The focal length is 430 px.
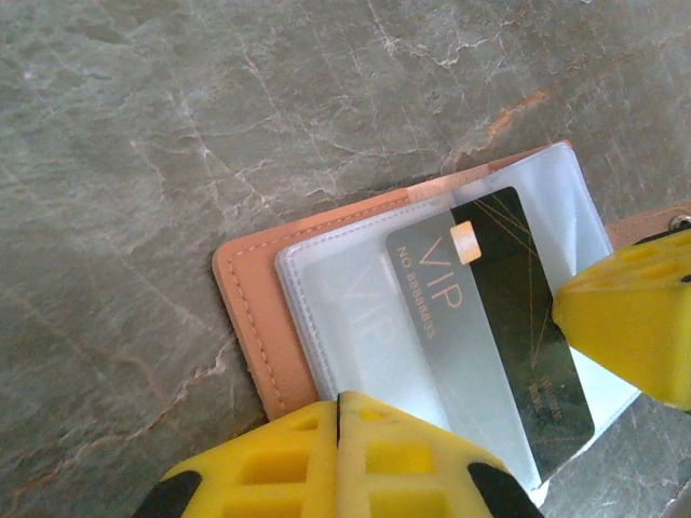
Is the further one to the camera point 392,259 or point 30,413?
point 392,259

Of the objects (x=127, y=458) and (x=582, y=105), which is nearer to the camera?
(x=127, y=458)

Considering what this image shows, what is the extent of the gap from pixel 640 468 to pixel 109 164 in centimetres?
22.9

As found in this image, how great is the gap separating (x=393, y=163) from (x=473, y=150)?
0.128ft

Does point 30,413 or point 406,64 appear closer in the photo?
point 30,413

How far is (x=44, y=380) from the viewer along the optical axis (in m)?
0.073

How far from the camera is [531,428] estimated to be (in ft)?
0.404

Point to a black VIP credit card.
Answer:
(515, 289)

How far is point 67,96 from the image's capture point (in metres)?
0.081

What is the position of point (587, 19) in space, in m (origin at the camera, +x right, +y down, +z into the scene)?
(0.128, -0.124, 0.217)

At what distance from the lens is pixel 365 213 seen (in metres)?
0.113

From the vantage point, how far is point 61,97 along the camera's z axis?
0.265 feet

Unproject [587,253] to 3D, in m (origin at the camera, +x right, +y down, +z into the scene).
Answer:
(0.090, -0.003, 0.152)

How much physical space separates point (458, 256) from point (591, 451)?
108 millimetres

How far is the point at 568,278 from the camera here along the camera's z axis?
0.143m

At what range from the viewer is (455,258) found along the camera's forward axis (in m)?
0.117

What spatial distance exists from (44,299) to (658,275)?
14.6 cm

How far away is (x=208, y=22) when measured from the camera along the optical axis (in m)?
0.100

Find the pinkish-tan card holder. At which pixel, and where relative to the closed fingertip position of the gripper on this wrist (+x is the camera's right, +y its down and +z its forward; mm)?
(244, 311), offset (-22, -24, -2)
